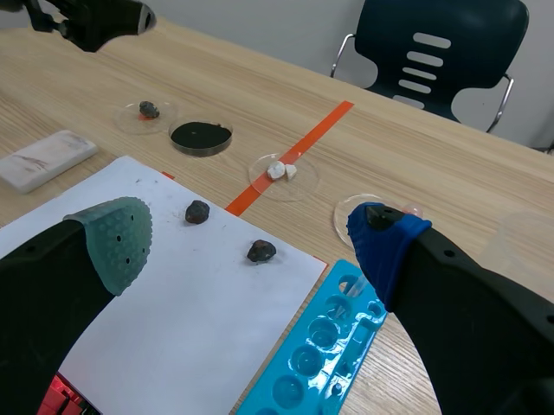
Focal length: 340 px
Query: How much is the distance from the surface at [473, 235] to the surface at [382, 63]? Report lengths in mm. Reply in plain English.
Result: The distance separating the surface at [473, 235] and the surface at [382, 63] is roughly 864 mm.
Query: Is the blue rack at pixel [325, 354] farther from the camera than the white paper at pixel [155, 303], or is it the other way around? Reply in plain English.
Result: Depth comparison of the blue rack at pixel [325, 354] and the white paper at pixel [155, 303]: the farther is the white paper.
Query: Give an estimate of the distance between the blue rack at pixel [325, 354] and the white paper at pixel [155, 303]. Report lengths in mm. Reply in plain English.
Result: The distance separating the blue rack at pixel [325, 354] and the white paper at pixel [155, 303] is roughly 168 mm.
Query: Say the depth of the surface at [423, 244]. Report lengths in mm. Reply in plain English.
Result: Looking through the camera, the surface at [423, 244] is about 90 mm away.
